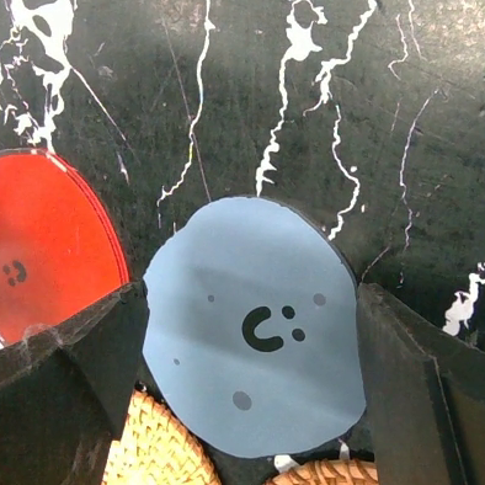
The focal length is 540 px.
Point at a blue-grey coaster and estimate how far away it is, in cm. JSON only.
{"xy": [250, 342], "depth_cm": 17.0}
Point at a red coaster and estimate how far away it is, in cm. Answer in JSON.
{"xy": [47, 260], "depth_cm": 20.1}
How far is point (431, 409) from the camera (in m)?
0.080
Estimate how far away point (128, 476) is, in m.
0.200
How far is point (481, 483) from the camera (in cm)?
6.2
